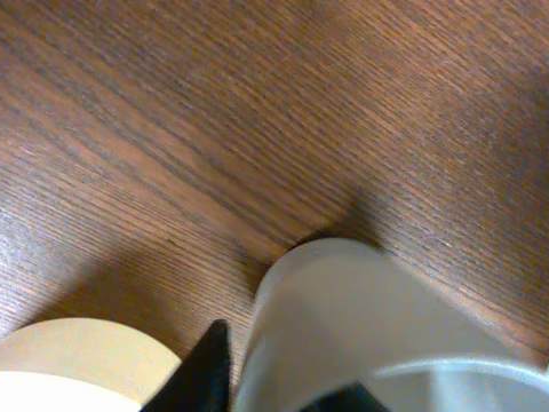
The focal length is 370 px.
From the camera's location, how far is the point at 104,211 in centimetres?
13.6

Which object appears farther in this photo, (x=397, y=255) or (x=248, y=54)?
(x=397, y=255)

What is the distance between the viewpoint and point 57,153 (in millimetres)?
129

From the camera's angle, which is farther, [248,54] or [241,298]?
[241,298]

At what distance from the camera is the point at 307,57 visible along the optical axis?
125 millimetres

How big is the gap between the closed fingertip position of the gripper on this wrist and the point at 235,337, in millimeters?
62

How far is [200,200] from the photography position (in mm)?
137

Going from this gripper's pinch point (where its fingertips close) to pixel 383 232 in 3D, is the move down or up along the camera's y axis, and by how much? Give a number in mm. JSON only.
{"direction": "up", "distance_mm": 24}

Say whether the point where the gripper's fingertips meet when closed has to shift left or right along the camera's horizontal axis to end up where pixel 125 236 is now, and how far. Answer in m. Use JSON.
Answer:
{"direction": "left", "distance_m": 0.053}

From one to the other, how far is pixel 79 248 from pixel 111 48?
0.242ft

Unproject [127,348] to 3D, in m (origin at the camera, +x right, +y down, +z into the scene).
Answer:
(-0.052, 0.050, 0.129)

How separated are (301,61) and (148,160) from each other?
6.4cm

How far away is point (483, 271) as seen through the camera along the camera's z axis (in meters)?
0.151

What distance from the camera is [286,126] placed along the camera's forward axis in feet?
0.430

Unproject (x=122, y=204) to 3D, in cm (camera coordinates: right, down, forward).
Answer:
(-5.6, -0.1, 13.5)

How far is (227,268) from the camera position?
14.5 cm

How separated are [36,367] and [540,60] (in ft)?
0.615

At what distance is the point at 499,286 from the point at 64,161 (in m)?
0.176

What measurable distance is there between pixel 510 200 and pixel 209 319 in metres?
0.127

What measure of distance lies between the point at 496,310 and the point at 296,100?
0.121m

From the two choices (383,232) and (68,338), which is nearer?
(68,338)

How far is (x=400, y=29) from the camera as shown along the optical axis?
125 mm

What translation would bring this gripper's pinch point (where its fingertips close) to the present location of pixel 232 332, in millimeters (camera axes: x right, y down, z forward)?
(-14, 18, 57)

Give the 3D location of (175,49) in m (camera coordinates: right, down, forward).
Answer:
(-0.033, -0.052, 0.122)

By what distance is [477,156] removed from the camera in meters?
0.138
